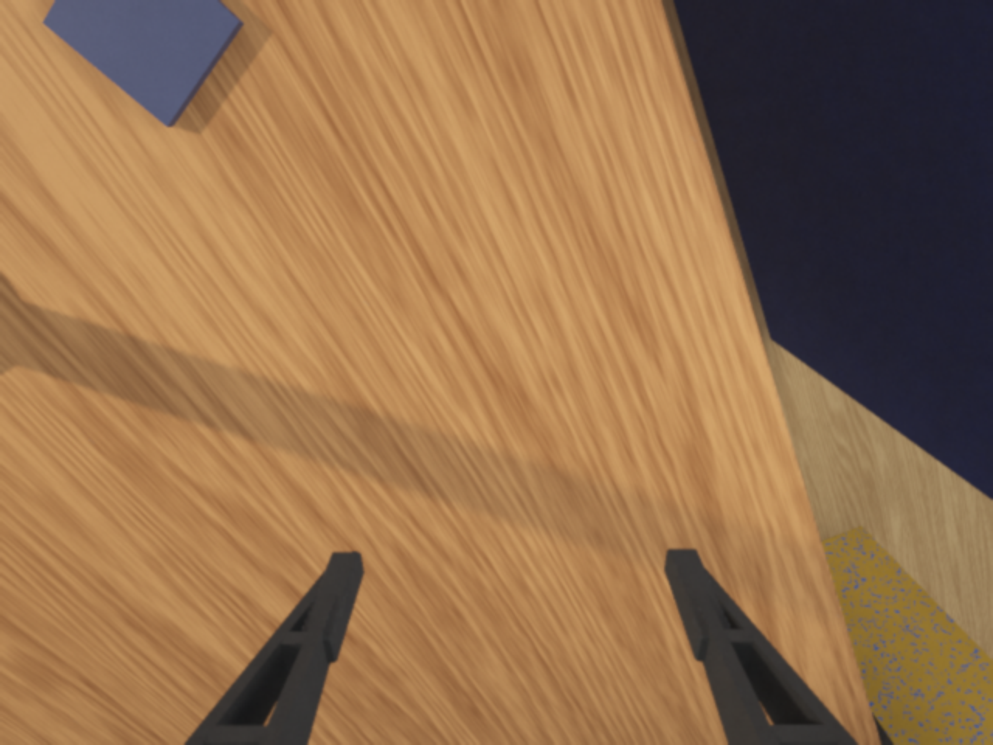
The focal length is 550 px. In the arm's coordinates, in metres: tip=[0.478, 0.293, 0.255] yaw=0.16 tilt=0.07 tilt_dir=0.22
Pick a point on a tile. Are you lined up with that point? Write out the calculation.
Tile: at (149, 45)
Where the gripper would land: (484, 305)
Gap right in the image ~ -0.150 m
Gap up in the image ~ 0.135 m
Image right, in the arm's axes = (cos(yaw), sin(yaw)) = (cos(0.16), sin(0.16)) = (0.987, 0.159)
Image up, in the arm's axes = (-sin(yaw), cos(yaw)) = (-0.159, 0.987)
Move = gap right * image right + gap up * image up = -0.150 * (0.987, 0.159) + 0.135 * (-0.159, 0.987) = (-0.170, 0.109) m
Target = tip + move = (0.478, 0.293) + (-0.170, 0.109) = (0.308, 0.402) m
Distance to move = sqrt((-0.170)**2 + 0.109**2) = 0.202 m
Lined up (within 0.02 m)? 0.202 >= 0.02, so no
